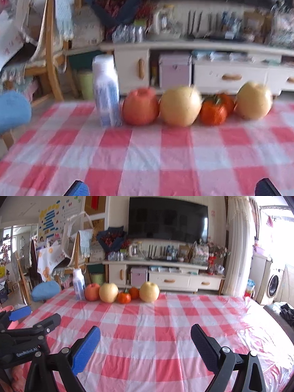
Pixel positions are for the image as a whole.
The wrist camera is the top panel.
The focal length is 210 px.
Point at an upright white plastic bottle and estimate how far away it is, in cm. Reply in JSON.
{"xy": [106, 94], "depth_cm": 37.5}
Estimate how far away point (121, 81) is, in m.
1.47
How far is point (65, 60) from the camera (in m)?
1.41
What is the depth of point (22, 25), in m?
0.87
